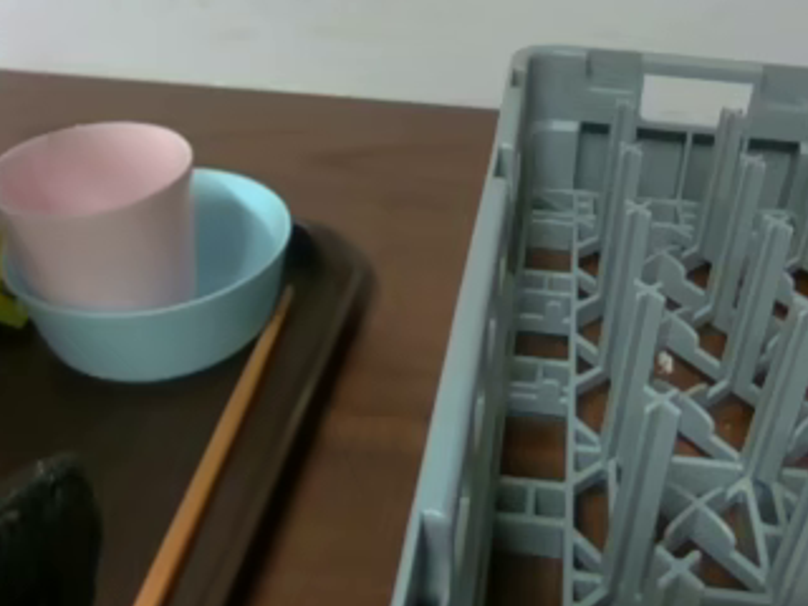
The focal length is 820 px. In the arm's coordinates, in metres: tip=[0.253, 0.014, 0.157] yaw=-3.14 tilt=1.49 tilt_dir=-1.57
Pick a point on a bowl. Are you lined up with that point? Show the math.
Bowl: at (130, 347)
Spot straight below the gripper: below the picture
Gap right in the picture ≈ -0.138 m
Gap up in the picture ≈ 0.191 m
Picture right, in the arm's axes = (cos(yaw), sin(yaw)) = (cos(-3.14), sin(-3.14)) = (-1.000, -0.002)
Picture up, in the arm's axes = (-sin(yaw), cos(yaw)) = (0.002, -1.000)
Move = gap right × picture right + gap up × picture up = -0.138 × (-1.000, -0.002) + 0.191 × (0.002, -1.000) = (0.138, -0.191) m
New position = tip + move = (0.253, 0.014) + (0.138, -0.191) = (0.391, -0.177) m
Distance to move = √(0.138² + (-0.191)²) = 0.236 m
Lined up (within 0.02 m)? 0.236 ≥ 0.02, so no
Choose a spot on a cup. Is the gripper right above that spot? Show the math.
Cup: at (84, 190)
Spot straight below the gripper: below the picture
Gap right in the picture ≈ -0.169 m
Gap up in the picture ≈ 0.241 m
Picture right, in the arm's axes = (cos(yaw), sin(yaw)) = (cos(-3.14), sin(-3.14)) = (-1.000, -0.002)
Picture up, in the arm's axes = (-sin(yaw), cos(yaw)) = (0.002, -1.000)
Move = gap right × picture right + gap up × picture up = -0.169 × (-1.000, -0.002) + 0.241 × (0.002, -1.000) = (0.169, -0.241) m
New position = tip + move = (0.253, 0.014) + (0.169, -0.241) = (0.422, -0.227) m
Distance to move = √(0.169² + (-0.241)²) = 0.294 m
Lined up (within 0.02 m)? 0.294 ≥ 0.02, so no
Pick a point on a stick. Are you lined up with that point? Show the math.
Stick: at (180, 531)
Spot straight below the gripper: below the picture
Gap right in the picture ≈ -0.100 m
Gap up in the picture ≈ 0.125 m
Picture right, in the arm's axes = (cos(yaw), sin(yaw)) = (cos(-3.14), sin(-3.14)) = (-1.000, -0.002)
Picture up, in the arm's axes = (-sin(yaw), cos(yaw)) = (0.002, -1.000)
Move = gap right × picture right + gap up × picture up = -0.100 × (-1.000, -0.002) + 0.125 × (0.002, -1.000) = (0.100, -0.125) m
New position = tip + move = (0.253, 0.014) + (0.100, -0.125) = (0.353, -0.111) m
Distance to move = √(0.100² + (-0.125)²) = 0.160 m
Lined up (within 0.02 m)? 0.160 ≥ 0.02, so no
